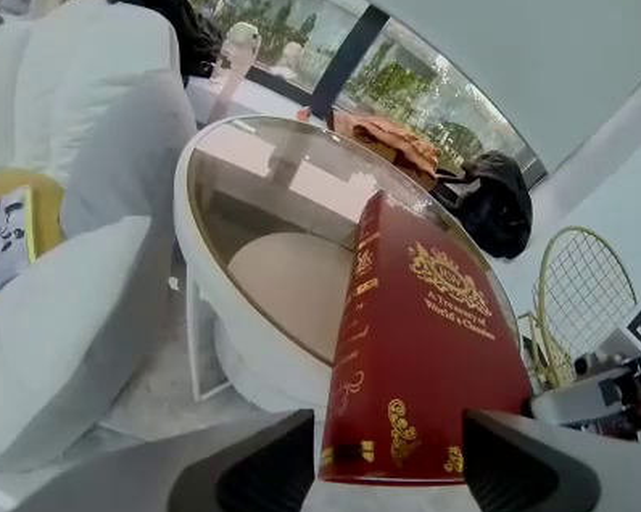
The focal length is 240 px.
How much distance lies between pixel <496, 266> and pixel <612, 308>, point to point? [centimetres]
49.0 cm
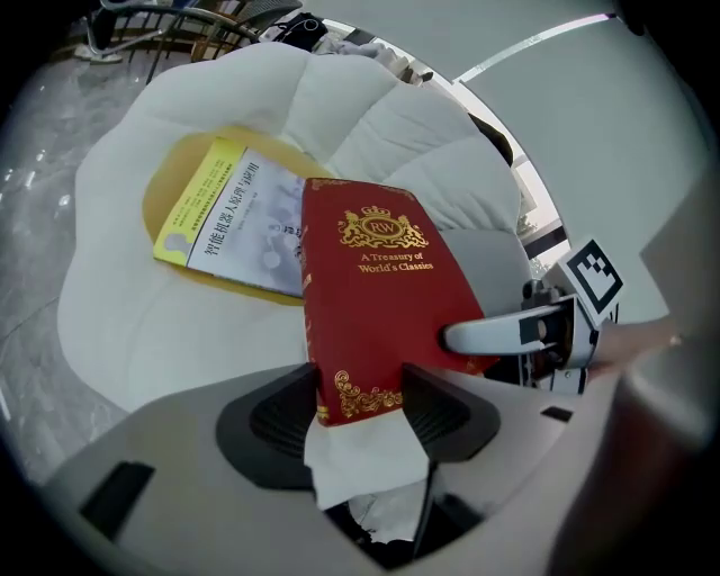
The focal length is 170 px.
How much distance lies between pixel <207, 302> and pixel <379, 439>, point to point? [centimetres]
23.5 cm
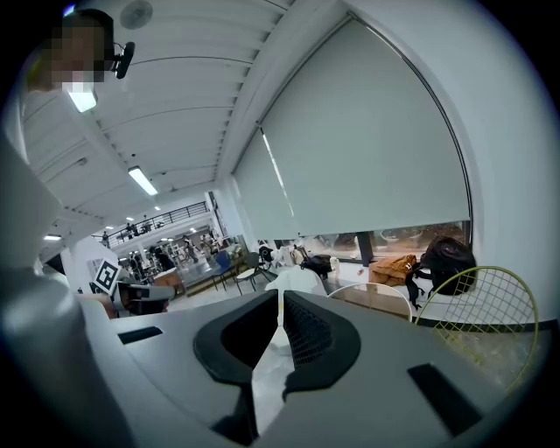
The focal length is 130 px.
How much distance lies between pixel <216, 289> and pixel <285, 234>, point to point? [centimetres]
208.9 cm
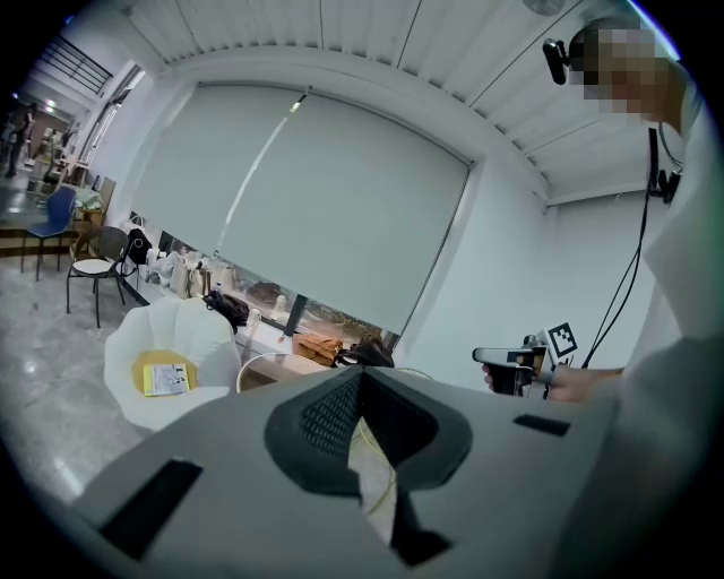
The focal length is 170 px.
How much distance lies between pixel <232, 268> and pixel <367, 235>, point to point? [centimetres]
144.8 cm
